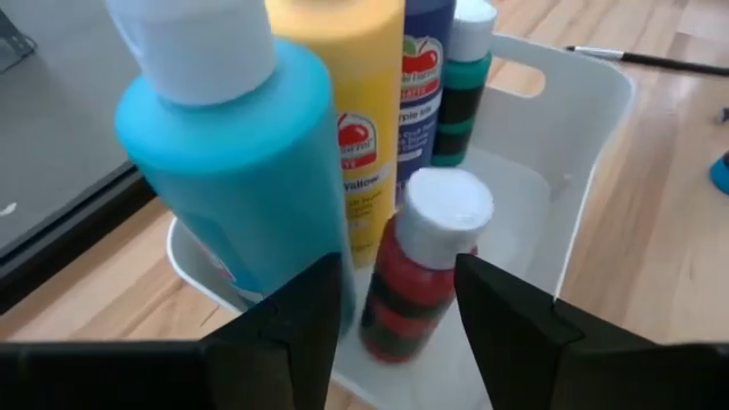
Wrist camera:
Which direction, left or right as seen by the camera, moves the teal bottle at pixel column 245, row 171 horizontally farther from the white cap at pixel column 448, row 207?
left

Dragging both straight at the camera, does the teal bottle at pixel column 245, row 171 reach it before the white cap at pixel column 448, row 207?
yes

If the picture were rotated 90 degrees to the left, would the white cap at pixel column 448, row 207 sit above or below the teal bottle at pixel column 245, row 171?
above

